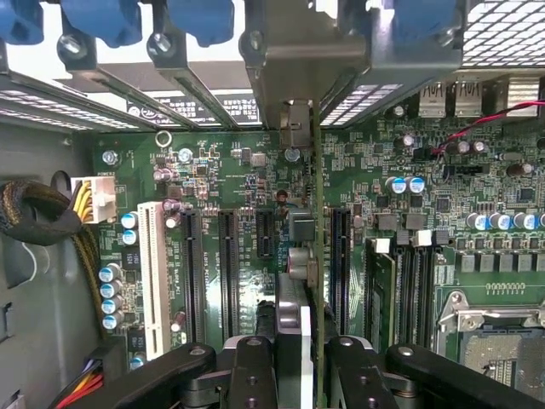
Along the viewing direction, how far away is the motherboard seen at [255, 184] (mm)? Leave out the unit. 184
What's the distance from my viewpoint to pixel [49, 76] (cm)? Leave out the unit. 8
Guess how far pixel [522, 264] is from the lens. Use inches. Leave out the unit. 7
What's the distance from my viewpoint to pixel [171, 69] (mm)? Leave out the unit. 76
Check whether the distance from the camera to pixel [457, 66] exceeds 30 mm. Yes
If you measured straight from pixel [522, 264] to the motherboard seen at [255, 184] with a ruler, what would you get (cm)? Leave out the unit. 15
